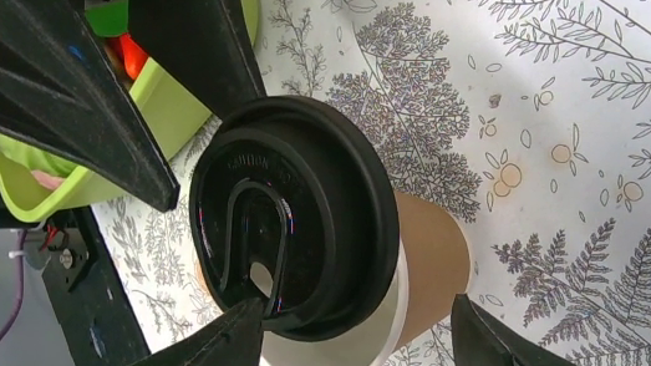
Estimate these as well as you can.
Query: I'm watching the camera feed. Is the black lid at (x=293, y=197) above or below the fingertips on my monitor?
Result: Above
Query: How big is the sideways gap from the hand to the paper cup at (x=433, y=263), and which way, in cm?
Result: 3.1 to the right
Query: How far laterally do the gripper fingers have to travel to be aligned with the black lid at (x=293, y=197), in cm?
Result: 2.0 to the left
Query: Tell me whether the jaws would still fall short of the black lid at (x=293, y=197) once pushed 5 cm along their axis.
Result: Nope
